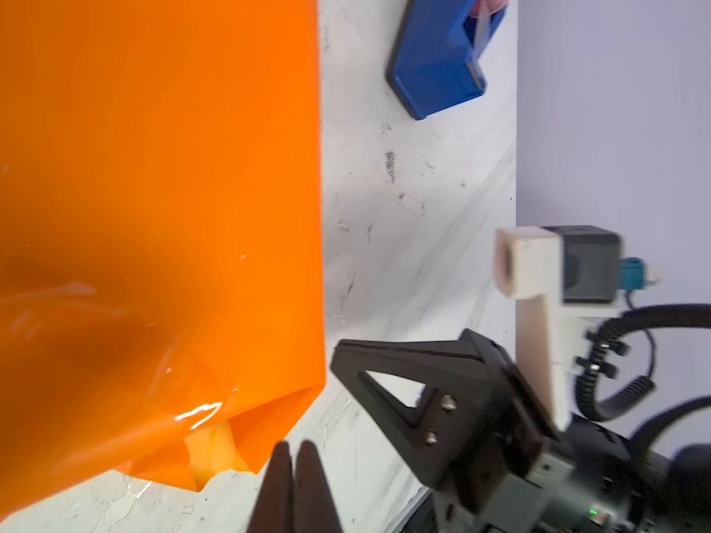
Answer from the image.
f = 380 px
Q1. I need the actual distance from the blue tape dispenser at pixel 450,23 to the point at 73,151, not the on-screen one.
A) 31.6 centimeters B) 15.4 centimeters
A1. A)

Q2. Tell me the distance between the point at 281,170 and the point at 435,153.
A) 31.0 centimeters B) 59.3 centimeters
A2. A)

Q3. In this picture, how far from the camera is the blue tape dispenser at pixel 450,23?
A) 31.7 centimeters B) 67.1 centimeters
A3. A)

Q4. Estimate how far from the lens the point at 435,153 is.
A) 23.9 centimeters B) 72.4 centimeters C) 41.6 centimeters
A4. C)

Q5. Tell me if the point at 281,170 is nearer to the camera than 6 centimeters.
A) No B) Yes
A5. A)

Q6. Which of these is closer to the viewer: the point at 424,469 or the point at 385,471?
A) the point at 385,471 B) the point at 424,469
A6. B)

